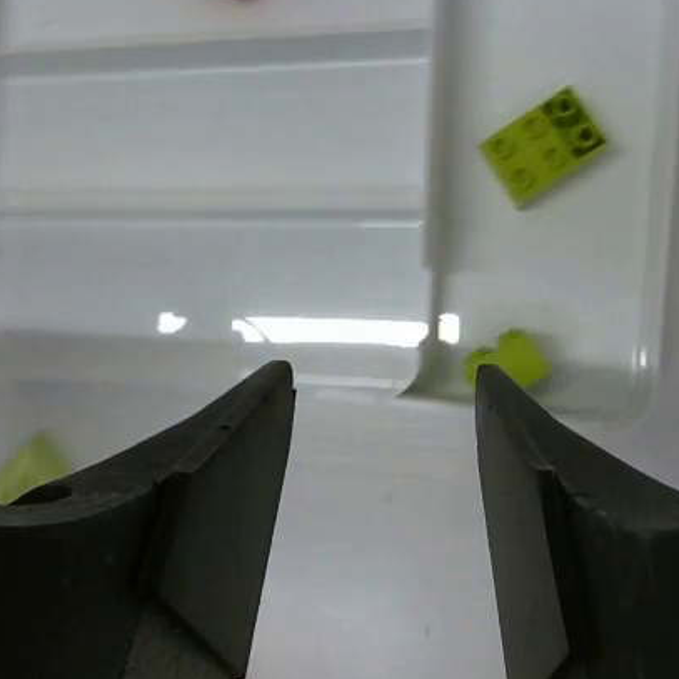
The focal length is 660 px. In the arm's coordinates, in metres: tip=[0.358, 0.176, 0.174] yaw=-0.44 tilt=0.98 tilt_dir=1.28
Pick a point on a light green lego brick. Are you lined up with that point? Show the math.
Light green lego brick: at (37, 464)
Where the gripper would land if lowered straight down: (473, 367)
Error right in the picture ≈ -0.218 m
Error up in the picture ≈ -0.051 m
Picture right, in the arm's axes = (cos(yaw), sin(yaw)) = (cos(-0.44), sin(-0.44)) = (0.905, -0.426)
Picture up, in the arm's axes = (-sin(yaw), cos(yaw)) = (0.426, 0.905)
Move = error right × picture right + error up × picture up = -0.218 × (0.905, -0.426) + (-0.051) × (0.426, 0.905) = (-0.219, 0.047) m
New position = tip + move = (0.358, 0.176) + (-0.219, 0.047) = (0.139, 0.223) m
Distance to move = √((-0.219)² + 0.047²) = 0.224 m
Lined up (within 0.02 m)? 0.224 ≥ 0.02, so no
